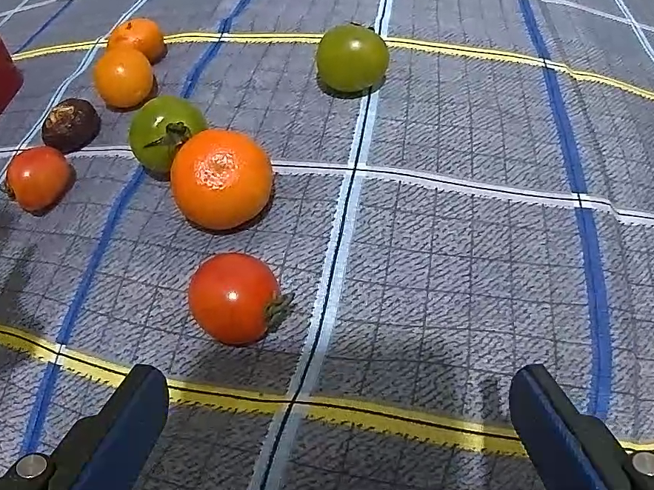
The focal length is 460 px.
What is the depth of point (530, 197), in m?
0.19
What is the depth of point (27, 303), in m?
0.17
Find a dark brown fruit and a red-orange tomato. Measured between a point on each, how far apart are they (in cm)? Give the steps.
Dark brown fruit: at (72, 126), depth ≈ 21.3 cm
Red-orange tomato: at (236, 300), depth ≈ 14.4 cm
Difference in the image plane ≈ 13.9 cm
Depth difference = 21.3 - 14.4 = 6.9 cm
Distance = √(difference in the image plane² + depth difference²) = √(13.9² + 6.9²) = 15.5 cm
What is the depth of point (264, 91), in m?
0.24
